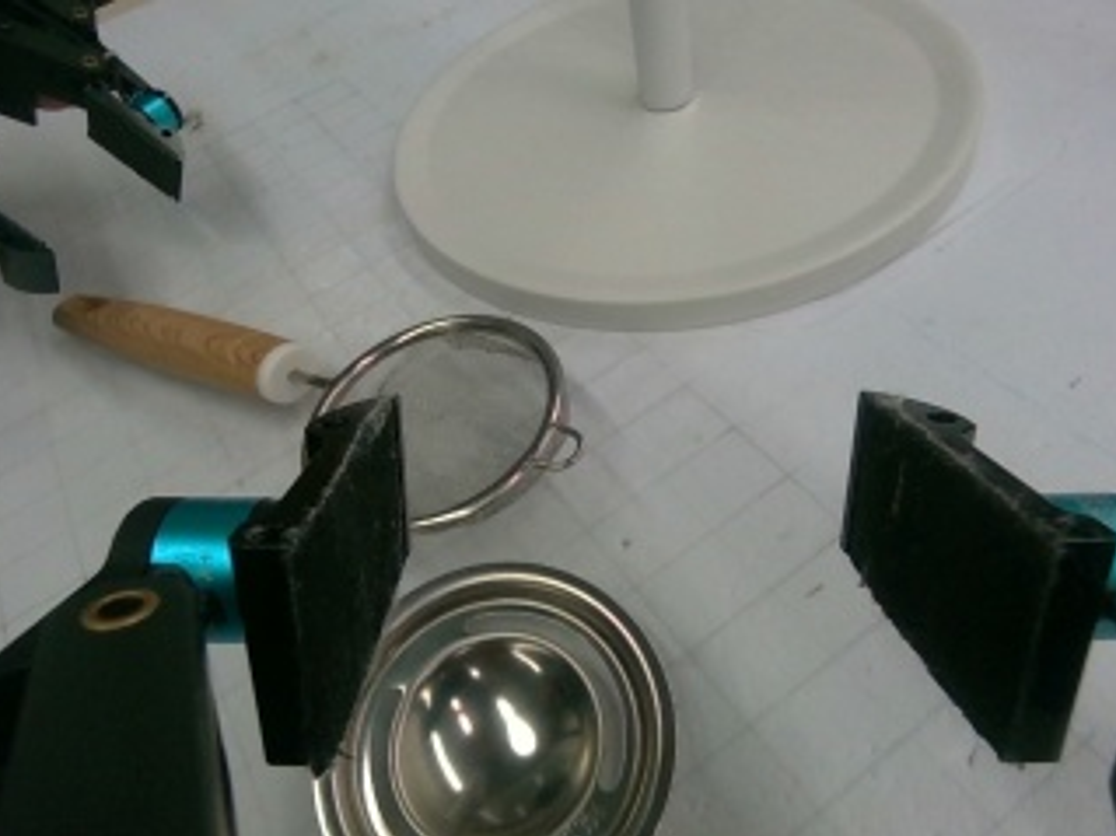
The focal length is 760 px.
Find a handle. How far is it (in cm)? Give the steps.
Position in the image: (208, 351)
Edge pixels: (183, 375), (198, 314)
Size in the image = sqrt((198 - 183)^2 + (375 - 314)^2) = 63 px
Actual size: about 1.9 cm
Depth = focal length * actual size / size in the image = 760 * 1.9 / 63 = 22.9 cm
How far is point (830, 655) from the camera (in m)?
0.156
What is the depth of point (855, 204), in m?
0.218
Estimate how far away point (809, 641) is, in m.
0.159
